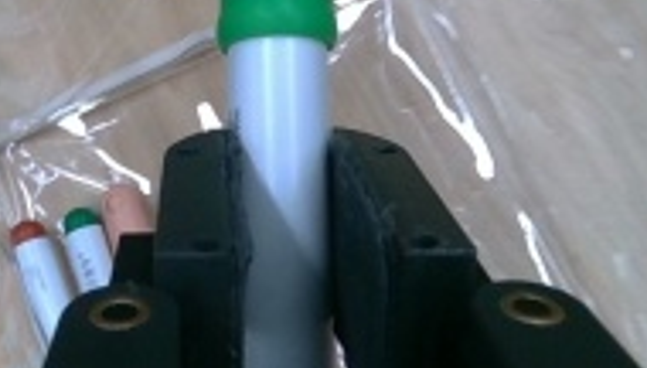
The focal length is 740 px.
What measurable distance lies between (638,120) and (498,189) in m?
0.064

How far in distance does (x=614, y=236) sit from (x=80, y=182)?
21.1 cm

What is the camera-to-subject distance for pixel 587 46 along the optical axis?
12.68 inches

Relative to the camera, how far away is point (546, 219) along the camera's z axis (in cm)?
30.4

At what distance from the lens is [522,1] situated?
1.067ft

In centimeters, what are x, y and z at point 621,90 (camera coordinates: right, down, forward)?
(11.9, -3.9, 31.8)

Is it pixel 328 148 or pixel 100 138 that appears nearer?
pixel 328 148

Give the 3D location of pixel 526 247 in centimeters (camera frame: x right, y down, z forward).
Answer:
(7.6, 2.4, 30.1)

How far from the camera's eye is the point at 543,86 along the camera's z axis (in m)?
0.317

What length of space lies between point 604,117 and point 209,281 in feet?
0.890

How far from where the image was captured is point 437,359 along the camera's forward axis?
80mm

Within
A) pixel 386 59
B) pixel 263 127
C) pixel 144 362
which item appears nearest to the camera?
pixel 144 362

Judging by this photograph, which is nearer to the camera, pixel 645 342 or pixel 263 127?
pixel 263 127

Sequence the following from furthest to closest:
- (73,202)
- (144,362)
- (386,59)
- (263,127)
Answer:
(386,59) → (73,202) → (263,127) → (144,362)

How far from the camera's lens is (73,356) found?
64 mm

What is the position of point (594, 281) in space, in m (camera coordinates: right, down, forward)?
(0.100, 0.036, 0.300)

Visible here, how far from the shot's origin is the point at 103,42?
31.0 cm

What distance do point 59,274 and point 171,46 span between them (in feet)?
0.348

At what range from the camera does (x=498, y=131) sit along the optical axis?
1.021 feet

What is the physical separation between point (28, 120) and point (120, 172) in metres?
0.045

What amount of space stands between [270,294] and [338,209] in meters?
0.015

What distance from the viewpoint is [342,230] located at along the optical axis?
0.326 ft

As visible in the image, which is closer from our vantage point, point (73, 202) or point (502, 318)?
point (502, 318)
